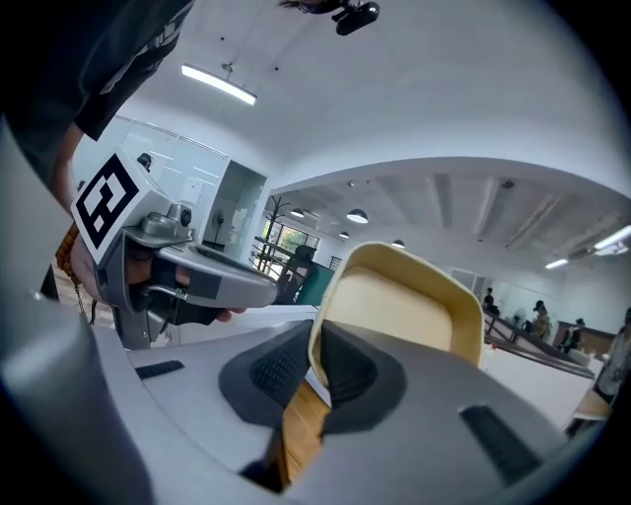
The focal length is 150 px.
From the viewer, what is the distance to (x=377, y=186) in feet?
12.959

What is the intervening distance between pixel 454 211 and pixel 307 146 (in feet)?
14.076

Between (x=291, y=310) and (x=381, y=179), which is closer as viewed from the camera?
(x=291, y=310)

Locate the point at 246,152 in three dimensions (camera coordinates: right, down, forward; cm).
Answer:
(-150.2, -209.9, 270.9)

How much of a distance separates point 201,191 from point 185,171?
534mm

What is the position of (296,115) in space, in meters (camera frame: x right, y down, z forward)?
(-0.411, -2.699, 2.394)

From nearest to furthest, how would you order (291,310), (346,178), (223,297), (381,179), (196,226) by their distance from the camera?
1. (223,297)
2. (291,310)
3. (346,178)
4. (196,226)
5. (381,179)

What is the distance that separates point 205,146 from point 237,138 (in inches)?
26.74

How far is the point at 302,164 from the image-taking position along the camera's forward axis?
2467 millimetres

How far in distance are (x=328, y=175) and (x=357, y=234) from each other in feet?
16.489

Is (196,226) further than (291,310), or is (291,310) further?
(196,226)

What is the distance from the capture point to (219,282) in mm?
102

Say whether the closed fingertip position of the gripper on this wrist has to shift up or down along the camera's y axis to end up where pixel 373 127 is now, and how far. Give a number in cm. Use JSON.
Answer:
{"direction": "up", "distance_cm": 149.9}

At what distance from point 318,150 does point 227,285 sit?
2643 mm

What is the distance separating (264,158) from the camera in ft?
9.678

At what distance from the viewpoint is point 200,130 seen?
2049mm

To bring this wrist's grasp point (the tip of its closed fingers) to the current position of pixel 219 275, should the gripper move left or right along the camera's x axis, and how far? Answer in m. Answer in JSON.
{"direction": "left", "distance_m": 0.068}

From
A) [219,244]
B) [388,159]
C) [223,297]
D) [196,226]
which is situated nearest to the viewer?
[223,297]

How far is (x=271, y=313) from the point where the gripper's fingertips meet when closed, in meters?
0.251

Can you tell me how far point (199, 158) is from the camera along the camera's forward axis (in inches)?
87.33

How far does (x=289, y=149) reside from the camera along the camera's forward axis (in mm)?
3181

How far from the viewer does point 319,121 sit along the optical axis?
2389mm

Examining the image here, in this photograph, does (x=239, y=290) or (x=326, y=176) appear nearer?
(x=239, y=290)

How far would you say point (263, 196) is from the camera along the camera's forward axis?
308.8 cm

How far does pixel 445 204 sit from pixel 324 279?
13.829 feet

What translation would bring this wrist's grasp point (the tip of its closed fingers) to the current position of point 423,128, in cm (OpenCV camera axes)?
(97.5, -115.1, 84.5)

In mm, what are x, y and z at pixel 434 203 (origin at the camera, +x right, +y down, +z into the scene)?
(3333, -1304, 3484)
